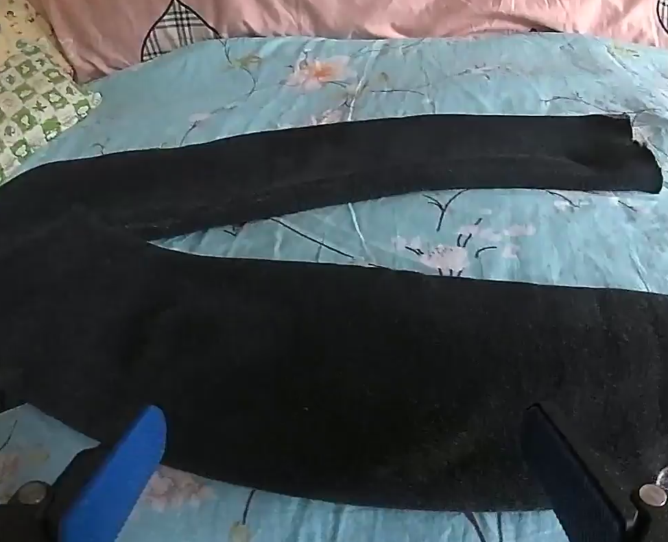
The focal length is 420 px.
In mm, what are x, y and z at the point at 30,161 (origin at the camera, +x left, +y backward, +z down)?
(496, -544, -182)

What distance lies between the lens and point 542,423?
0.293 ft

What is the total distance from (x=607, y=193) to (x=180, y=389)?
28.1 cm

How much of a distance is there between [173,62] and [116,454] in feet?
2.334

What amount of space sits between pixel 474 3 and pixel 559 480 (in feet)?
2.178

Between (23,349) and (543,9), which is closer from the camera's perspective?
(23,349)

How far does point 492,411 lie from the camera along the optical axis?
131mm

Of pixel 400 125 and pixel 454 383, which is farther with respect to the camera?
pixel 400 125

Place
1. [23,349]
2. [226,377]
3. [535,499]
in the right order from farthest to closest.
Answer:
[23,349] → [226,377] → [535,499]

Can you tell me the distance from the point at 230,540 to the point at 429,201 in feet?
0.714

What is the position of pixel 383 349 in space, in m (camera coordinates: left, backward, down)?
(-0.020, -0.164, 0.031)

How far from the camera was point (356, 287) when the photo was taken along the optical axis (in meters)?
0.197

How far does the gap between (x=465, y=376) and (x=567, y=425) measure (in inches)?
2.40

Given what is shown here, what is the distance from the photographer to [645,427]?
10.6 centimetres

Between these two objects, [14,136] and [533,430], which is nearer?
[533,430]

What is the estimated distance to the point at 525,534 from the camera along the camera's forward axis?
105 mm

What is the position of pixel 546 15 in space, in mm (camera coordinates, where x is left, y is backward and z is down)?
(-326, -507, -400)

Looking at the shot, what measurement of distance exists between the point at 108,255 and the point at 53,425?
0.137m

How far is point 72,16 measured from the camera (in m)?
0.603

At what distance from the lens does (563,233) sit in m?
0.212

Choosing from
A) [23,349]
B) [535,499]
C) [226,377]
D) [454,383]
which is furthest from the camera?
[23,349]

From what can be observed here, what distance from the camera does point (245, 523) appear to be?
13.3 cm

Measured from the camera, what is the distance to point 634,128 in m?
0.296
